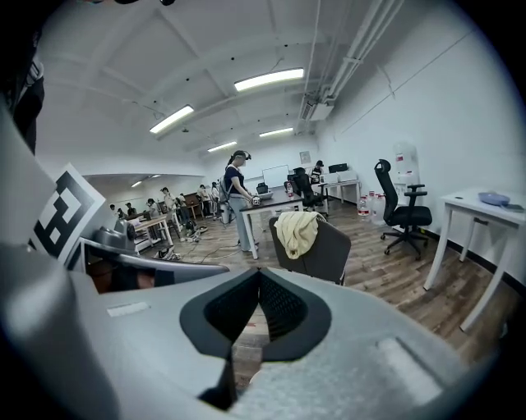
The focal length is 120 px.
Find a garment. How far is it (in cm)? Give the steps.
Pixel: (298, 230)
Opposite edges: (284, 249), (306, 210)
Apparent size = √((306 − 284)² + (249 − 210)²) = 45 px
Real size ≈ 17.6 cm
Distance from the camera = focal length × real size / apparent size = 120 × 17.6 / 45 = 46.9 cm
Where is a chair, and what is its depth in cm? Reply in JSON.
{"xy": [326, 250], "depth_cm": 48.6}
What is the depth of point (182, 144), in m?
4.331
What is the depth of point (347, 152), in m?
2.804
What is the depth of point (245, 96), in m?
2.601
